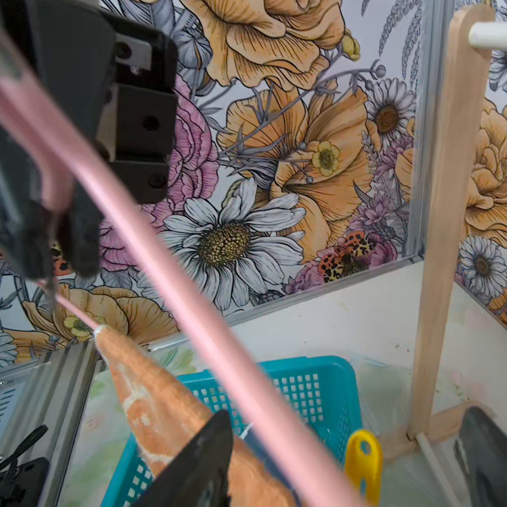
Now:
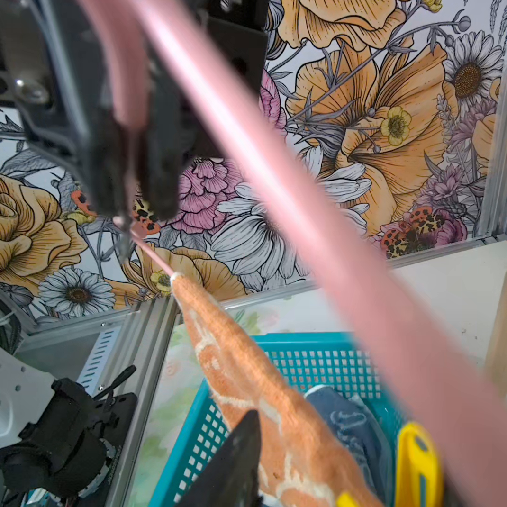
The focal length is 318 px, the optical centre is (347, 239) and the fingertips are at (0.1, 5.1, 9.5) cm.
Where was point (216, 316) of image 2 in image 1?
[148, 368]
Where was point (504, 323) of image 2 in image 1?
[423, 336]
